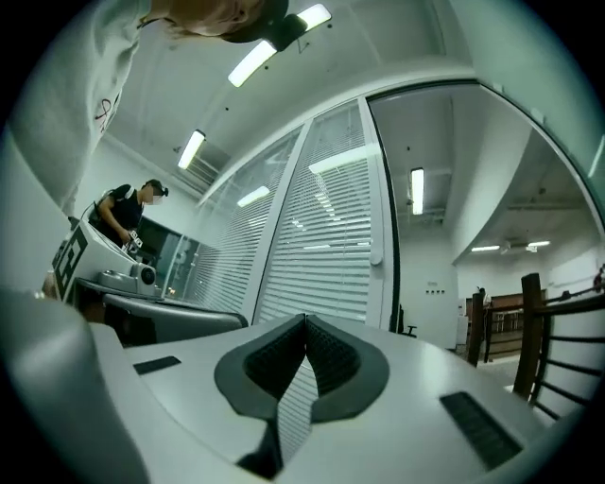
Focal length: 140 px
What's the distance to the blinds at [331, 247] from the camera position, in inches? Roughly 17.3 inches from the viewpoint.
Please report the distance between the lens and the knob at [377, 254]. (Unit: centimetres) I'd estimate 32.5 centimetres.
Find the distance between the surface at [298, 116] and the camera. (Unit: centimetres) The camera is 120.0 centimetres from the surface at [298, 116].
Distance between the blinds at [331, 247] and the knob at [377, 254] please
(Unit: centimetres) Somewhere around 14.9 centimetres.
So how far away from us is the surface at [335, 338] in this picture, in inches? Estimated at 2.6 inches.
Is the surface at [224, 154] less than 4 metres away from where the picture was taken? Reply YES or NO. YES.
